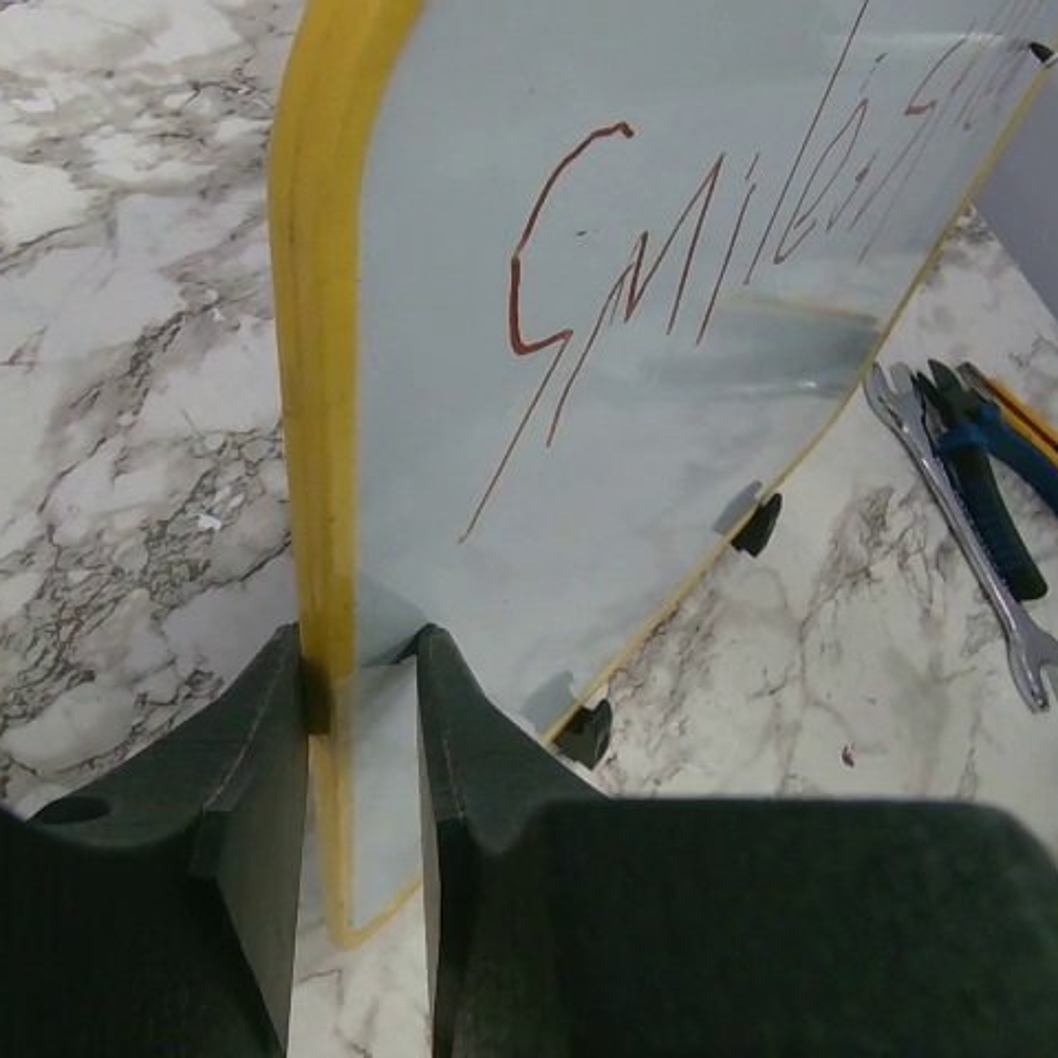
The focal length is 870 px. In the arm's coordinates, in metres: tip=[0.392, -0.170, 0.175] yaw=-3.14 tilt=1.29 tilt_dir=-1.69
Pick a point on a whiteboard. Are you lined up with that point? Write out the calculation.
Whiteboard: pixel (653, 221)
Where the gripper would land if lowered straight down: (365, 649)
Gap right in the picture ~ 0.017 m
Gap up in the picture ~ 0.046 m
Picture right, in the arm's axes = (cos(yaw), sin(yaw)) = (cos(-3.14), sin(-3.14)) = (-1.000, -0.002)
Picture up, in the arm's axes = (-sin(yaw), cos(yaw)) = (0.002, -1.000)
Move = gap right * picture right + gap up * picture up = 0.017 * (-1.000, -0.002) + 0.046 * (0.002, -1.000) = (-0.017, -0.046) m
Goal = tip + move = (0.392, -0.170) + (-0.017, -0.046) = (0.375, -0.216) m
Distance to move = sqrt((-0.017)**2 + (-0.046)**2) = 0.049 m
Lined up (within 0.02 m)? 0.049 >= 0.02, so no
